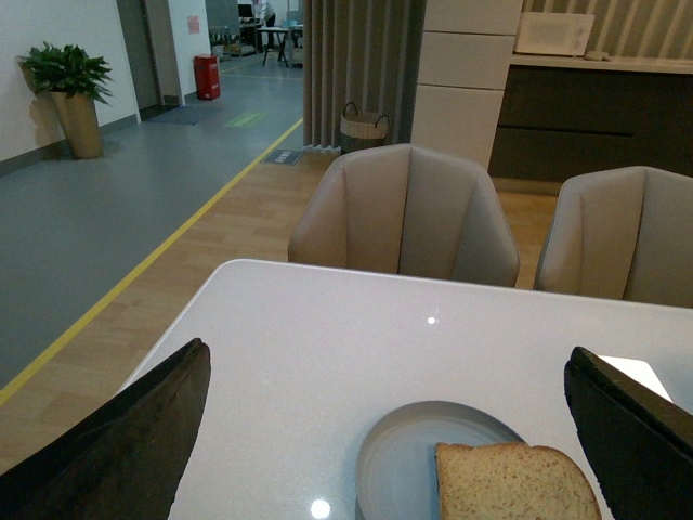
Query: right of the claw: the plate at [402, 456]?
Result: Yes.
Query: what's the forward distance to the plate at [402, 456] from the fingertips along the gripper's pointing direction
Answer in centimeters.
Result: 22.7 centimeters or so.
